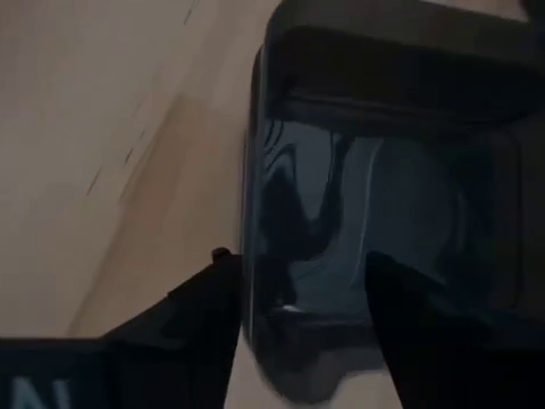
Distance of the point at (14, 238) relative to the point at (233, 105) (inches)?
Close to 5.4 in.

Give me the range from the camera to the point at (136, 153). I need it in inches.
The depth is 8.1 in.

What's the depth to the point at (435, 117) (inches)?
8.6 in or so.

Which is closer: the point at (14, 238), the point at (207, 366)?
The point at (207, 366) is the nearer one.

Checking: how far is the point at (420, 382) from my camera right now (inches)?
Roughly 3.0 in.

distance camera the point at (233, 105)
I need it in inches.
Approximately 8.6 in.

